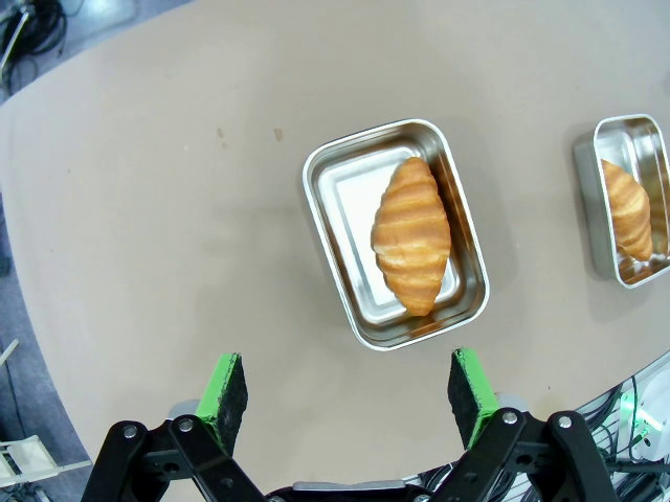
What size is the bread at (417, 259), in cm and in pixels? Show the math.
Real span ≈ 12.7 cm
Edges: (393, 175), (431, 307)
Span in pixels = √((431 − 393)² + (307 − 175)²) = 137 px
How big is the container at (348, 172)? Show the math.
Real span ≈ 19.0 cm
Edges: (365, 131), (430, 337)
Span in pixels = √((430 − 365)² + (337 − 131)²) = 216 px
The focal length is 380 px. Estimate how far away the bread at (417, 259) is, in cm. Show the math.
Depth = focal length × real span ÷ span in pixels = 380 × 12.7 ÷ 137 = 35.2 cm
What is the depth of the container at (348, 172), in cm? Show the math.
Depth = focal length × real span ÷ span in pixels = 380 × 19.0 ÷ 216 = 33.4 cm
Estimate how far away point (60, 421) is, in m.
1.230
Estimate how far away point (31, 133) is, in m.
0.341
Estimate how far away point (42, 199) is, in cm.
35.1
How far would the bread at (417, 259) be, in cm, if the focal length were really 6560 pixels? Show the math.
Depth = focal length × real span ÷ span in pixels = 6560 × 12.7 ÷ 137 = 608.1 cm
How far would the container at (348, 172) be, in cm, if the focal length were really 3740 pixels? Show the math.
Depth = focal length × real span ÷ span in pixels = 3740 × 19.0 ÷ 216 = 329.0 cm
